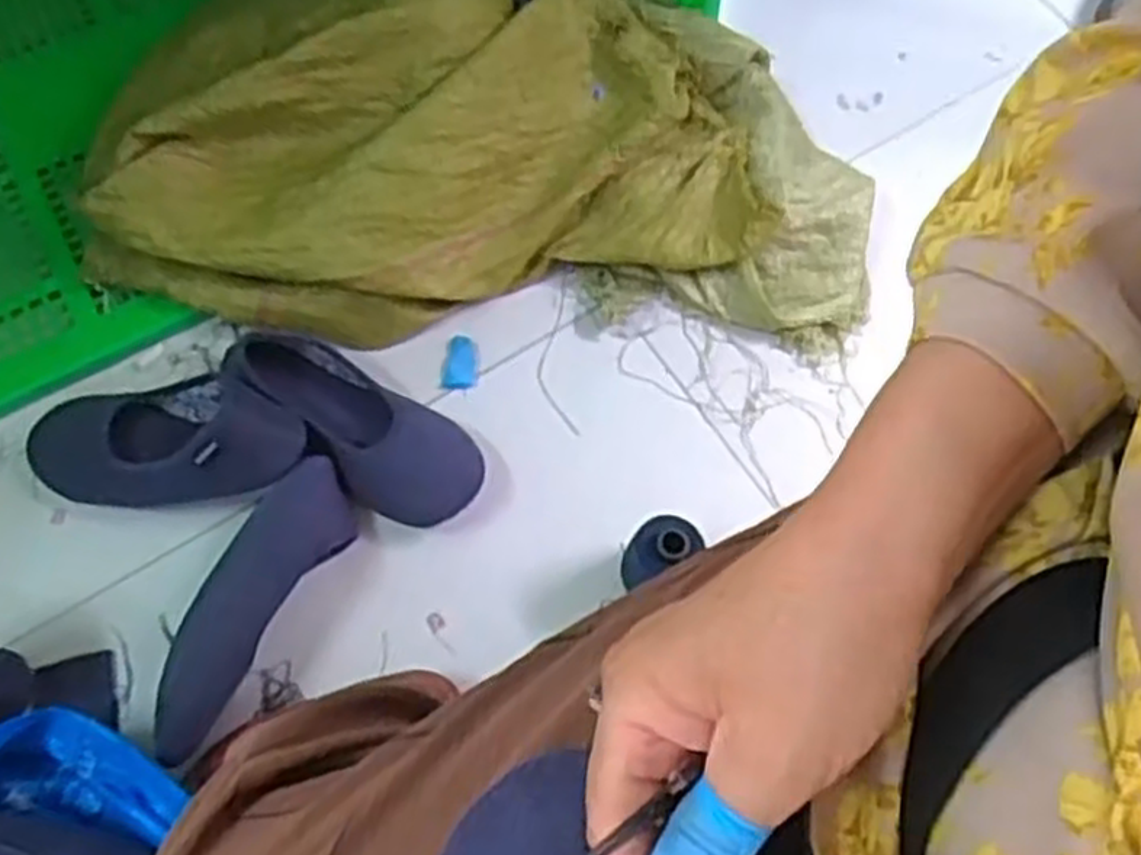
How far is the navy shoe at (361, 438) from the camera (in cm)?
86.2
